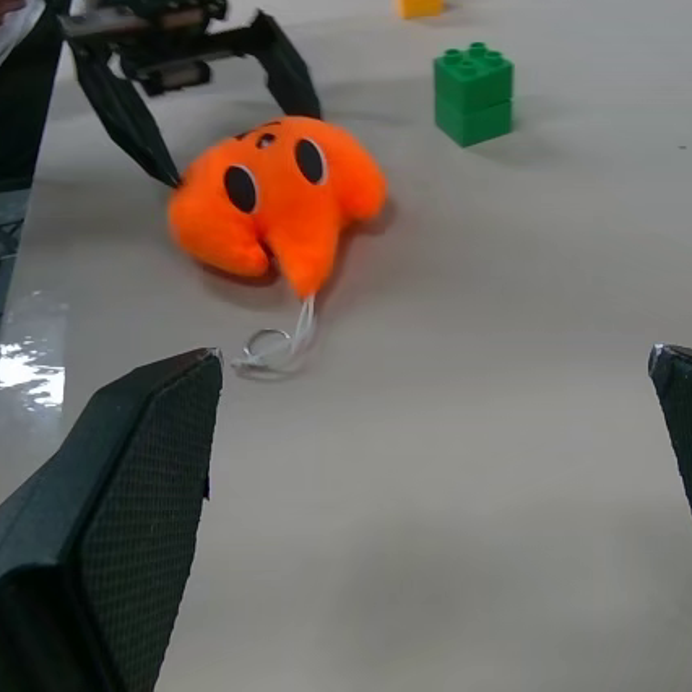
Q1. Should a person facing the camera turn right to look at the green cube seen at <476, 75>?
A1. No.

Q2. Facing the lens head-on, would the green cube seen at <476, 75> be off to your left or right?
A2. Left.

